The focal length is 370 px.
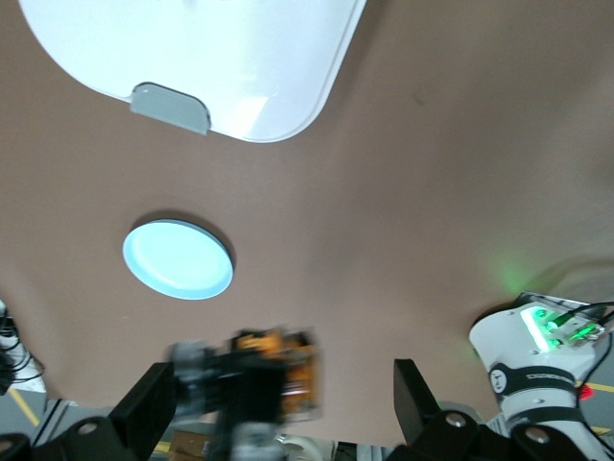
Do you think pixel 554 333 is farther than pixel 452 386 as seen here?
No

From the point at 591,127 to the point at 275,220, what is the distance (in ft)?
1.425

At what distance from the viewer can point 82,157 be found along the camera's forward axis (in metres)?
0.528

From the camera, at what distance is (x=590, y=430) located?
537 mm

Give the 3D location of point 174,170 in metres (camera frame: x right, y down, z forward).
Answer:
(-0.194, -0.088, 0.532)

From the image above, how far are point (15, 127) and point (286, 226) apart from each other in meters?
0.397

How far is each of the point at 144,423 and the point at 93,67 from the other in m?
0.286

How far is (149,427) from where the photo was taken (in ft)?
0.410

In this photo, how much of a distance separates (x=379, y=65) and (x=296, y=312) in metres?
0.477

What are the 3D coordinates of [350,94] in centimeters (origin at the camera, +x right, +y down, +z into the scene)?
(5.0, -16.5, 44.6)

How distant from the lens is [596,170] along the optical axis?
1.609ft

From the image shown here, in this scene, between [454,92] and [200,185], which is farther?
[200,185]

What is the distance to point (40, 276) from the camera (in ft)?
2.323

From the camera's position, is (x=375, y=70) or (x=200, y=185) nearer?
(x=375, y=70)

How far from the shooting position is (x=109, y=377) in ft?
3.174

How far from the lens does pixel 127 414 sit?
0.113m

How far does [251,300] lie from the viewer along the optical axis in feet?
2.345

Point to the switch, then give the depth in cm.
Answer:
(303, 375), 19.2 cm
